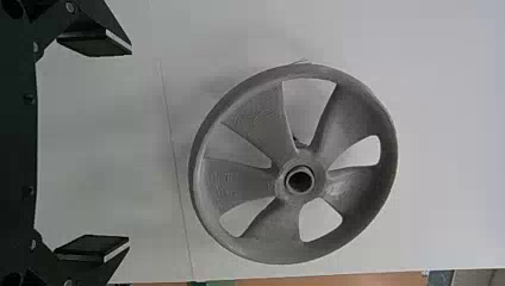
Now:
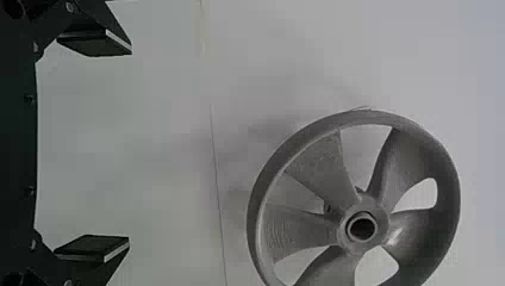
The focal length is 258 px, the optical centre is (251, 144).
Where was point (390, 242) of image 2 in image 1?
[330, 195]
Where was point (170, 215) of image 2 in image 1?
[128, 170]
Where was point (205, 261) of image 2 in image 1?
[165, 214]
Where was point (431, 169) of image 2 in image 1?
[372, 127]
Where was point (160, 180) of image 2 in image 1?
[114, 136]
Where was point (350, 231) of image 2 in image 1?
[289, 184]
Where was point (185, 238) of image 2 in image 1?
[144, 193]
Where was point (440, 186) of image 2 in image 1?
[382, 144]
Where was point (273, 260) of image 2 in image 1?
[219, 212]
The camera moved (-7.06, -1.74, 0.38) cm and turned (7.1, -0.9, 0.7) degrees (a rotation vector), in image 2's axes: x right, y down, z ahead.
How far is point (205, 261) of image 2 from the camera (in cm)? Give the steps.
Match in image 1: (165, 214)
Lens distortion: small
With the camera's turn undone = (165, 214) rotated by (-7.1, 0.9, -0.7) degrees = (167, 250)
Parallax in x = 167 - 205 = -38 px
Pixels from centre = 167 - 251 = -84 px
Depth = (focal length · move right - pixels from centre · move ahead) / parallax = (258 · (-7.06) - (-84) · 0.38) / (-38) = (-1821.48 - (-31.92)) / (-38) = -1789.56 / (-38) = 47.1 cm
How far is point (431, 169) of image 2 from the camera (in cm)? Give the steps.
Match in image 1: (372, 127)
Lens distortion: small
With the camera's turn undone = (372, 127) rotated by (-7.1, 0.9, -0.7) degrees = (377, 157)
Parallax in x = 377 - 431 = -54 px
Pixels from centre = 377 - 251 = 126 px
Depth = (focal length · move right - pixels from centre · move ahead) / parallax = (258 · (-7.06) - 126 · 0.38) / (-54) = (-1821.48 - 47.88) / (-54) = -1869.36 / (-54) = 34.6 cm
